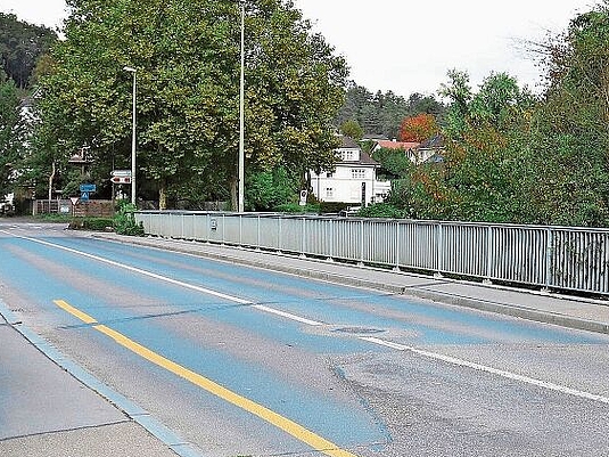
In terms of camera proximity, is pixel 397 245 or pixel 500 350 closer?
pixel 500 350

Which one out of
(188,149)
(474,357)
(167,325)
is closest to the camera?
(474,357)

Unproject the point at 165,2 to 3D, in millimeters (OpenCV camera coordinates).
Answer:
(-7281, -11816, 52781)

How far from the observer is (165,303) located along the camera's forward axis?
1709 cm

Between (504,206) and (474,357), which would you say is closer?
(474,357)

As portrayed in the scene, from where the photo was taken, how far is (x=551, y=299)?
56.2ft

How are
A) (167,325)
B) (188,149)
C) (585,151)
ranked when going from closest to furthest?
1. (167,325)
2. (585,151)
3. (188,149)

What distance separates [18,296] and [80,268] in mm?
7079

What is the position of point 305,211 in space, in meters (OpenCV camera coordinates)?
(0.07, -1.11, 65.49)

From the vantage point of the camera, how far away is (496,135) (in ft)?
86.4

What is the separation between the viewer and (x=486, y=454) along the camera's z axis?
7.15m

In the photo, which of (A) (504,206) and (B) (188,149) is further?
(B) (188,149)

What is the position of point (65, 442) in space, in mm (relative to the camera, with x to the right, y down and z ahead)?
(-1699, 1521, 7182)

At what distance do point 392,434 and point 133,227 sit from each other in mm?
39800

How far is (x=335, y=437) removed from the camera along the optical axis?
25.1 ft

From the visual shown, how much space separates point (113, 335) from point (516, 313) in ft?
20.9

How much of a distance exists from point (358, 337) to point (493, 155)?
1334cm

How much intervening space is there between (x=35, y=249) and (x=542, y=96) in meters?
19.0

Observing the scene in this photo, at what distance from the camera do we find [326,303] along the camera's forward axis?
17.3 metres

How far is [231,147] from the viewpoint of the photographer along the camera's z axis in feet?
160

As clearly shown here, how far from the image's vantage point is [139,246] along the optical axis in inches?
1500

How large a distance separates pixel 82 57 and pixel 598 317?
44.1 meters

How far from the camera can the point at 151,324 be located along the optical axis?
46.9 ft
